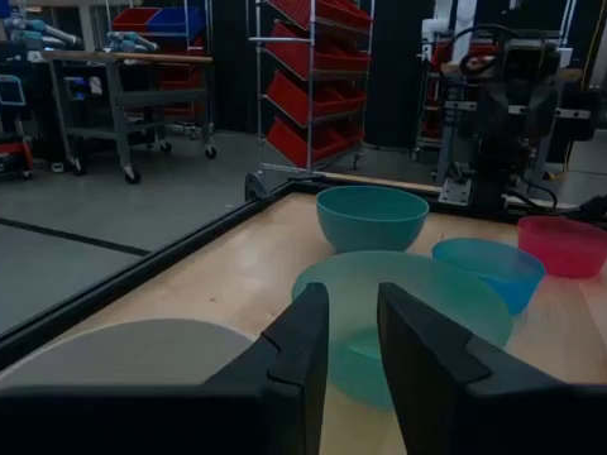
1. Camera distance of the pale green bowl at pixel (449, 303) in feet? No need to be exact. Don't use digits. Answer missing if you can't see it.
One foot
